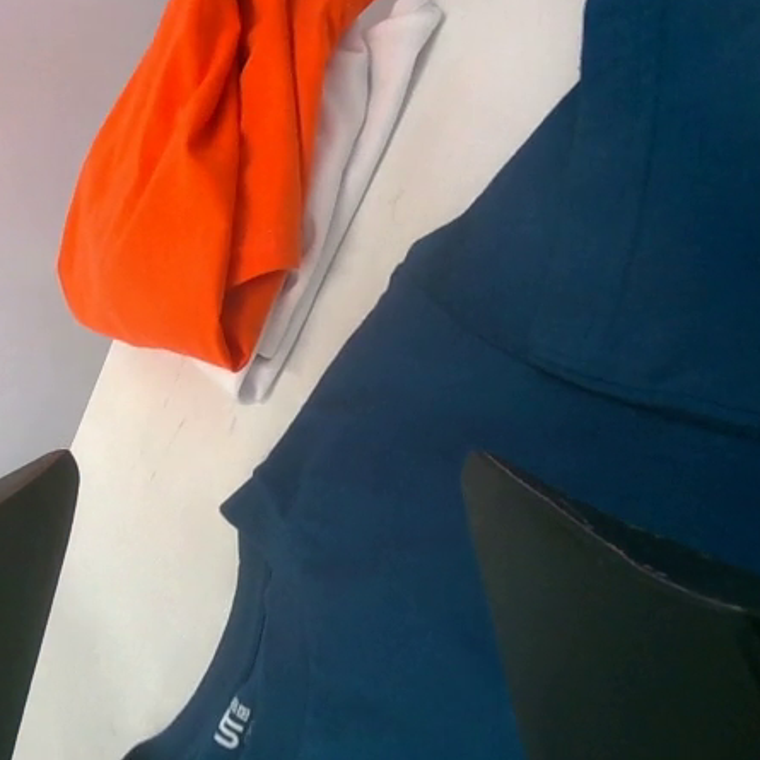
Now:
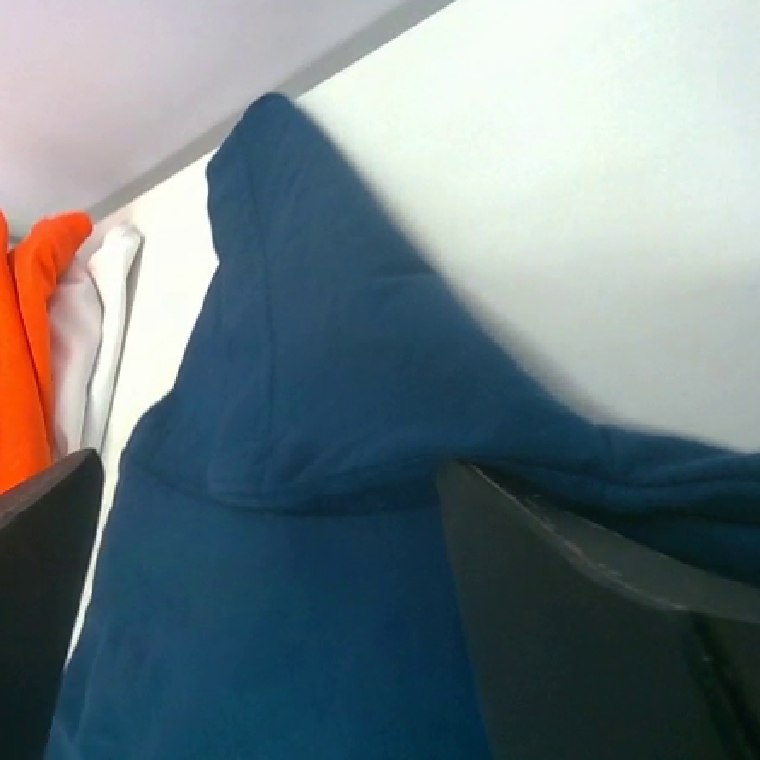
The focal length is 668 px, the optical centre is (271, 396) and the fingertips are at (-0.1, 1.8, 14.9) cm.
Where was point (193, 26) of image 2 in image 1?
out of view
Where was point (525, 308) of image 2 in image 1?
out of view
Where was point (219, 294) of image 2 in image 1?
[571, 126]
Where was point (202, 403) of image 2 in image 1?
[508, 247]
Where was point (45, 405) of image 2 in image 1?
[303, 187]
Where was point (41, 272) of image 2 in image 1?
[327, 31]
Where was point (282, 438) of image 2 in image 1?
[639, 330]
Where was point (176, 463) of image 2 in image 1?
[471, 303]
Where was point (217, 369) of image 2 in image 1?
[543, 216]
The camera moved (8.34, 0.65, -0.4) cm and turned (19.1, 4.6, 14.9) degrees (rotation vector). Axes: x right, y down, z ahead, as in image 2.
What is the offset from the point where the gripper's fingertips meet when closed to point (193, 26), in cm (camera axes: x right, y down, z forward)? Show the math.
Match in image 1: out of view, so can't triangulate
Depth ~ 28.5 cm
Right of the camera ~ -3.4 cm
Down from the camera ~ -16.0 cm
From the fingertips = (right, down, depth) - fingertips = (-3.4, -16.0, 28.5) - (-0.1, 1.8, 14.9) = (-3.3, -17.8, 13.6) cm
If I closed now, would that point be between the fingertips? no
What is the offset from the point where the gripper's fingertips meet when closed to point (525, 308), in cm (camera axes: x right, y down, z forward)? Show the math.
Match in image 1: out of view, so can't triangulate
Depth ~ 16.5 cm
Right of the camera = (x - centre x) * depth / focal length = (525 - 271) * 16.5 / 668 = 6.3 cm
Down from the camera = (y - centre y) * depth / focal length = (308 - 396) * 16.5 / 668 = -2.2 cm
From the fingertips = (right, down, depth) - fingertips = (6.3, -2.2, 16.5) - (-0.1, 1.8, 14.9) = (6.4, -4.0, 1.6) cm
If I closed now, would that point be between the fingertips? no
